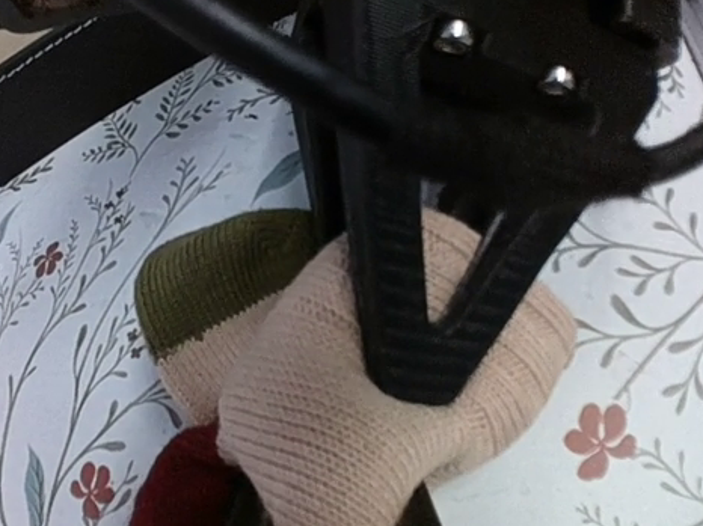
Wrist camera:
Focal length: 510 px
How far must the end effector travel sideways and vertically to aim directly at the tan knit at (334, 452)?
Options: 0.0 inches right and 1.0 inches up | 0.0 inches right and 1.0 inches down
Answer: 0.0 inches right and 1.0 inches up
